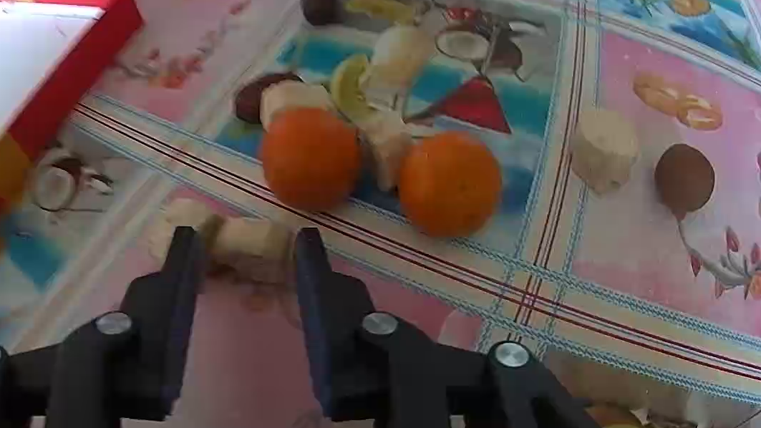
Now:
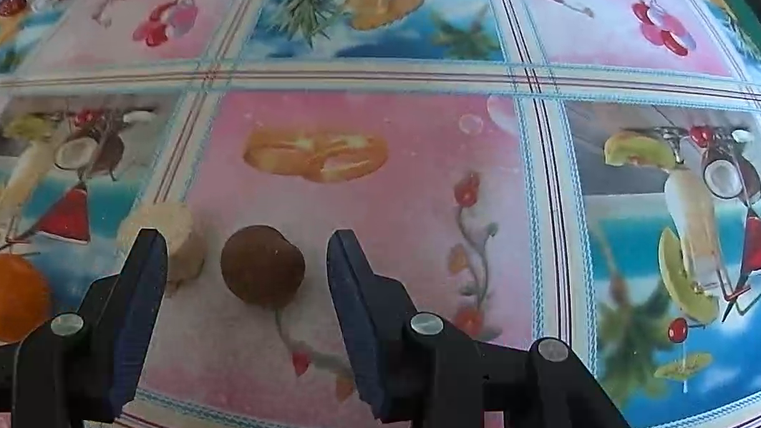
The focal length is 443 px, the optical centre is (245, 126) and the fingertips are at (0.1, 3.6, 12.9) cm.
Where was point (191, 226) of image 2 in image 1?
[635, 135]
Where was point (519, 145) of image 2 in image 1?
out of view
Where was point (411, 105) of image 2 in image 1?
[728, 87]
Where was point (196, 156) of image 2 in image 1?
[595, 78]
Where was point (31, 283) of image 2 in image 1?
[491, 166]
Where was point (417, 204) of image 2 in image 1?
[742, 161]
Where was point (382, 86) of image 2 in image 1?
[708, 66]
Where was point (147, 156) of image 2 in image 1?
[549, 66]
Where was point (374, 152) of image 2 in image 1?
[715, 114]
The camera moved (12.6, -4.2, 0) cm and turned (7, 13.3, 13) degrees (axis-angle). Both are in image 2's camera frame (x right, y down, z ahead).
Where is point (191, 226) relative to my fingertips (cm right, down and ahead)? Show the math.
Same point in image 1: (635, 135)
Lens distortion: too large to triangulate
Depth by eye ~ 13.9 cm
Right of the camera = (x - centre x) * depth / focal length = (191 - 245) * 13.9 / 443 = -1.7 cm
Down from the camera = (y - centre y) * depth / focal length = (226 - 126) * 13.9 / 443 = 3.1 cm
Offset = (right, down, depth) - fingertips = (-1.7, 3.1, 13.9) - (0.1, 3.6, 12.9) = (-1.8, -0.5, 1.0) cm
Between the fingers? maybe
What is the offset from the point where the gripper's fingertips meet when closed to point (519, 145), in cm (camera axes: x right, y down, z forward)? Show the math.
Same point in image 1: out of view, so can't triangulate
Depth by eye ~ 14.0 cm
Right of the camera ~ 10.0 cm
Down from the camera ~ 0.7 cm
Offset = (right, down, depth) - fingertips = (10.0, 0.7, 14.0) - (0.1, 3.6, 12.9) = (9.9, -2.9, 1.1) cm
Between the fingers? no
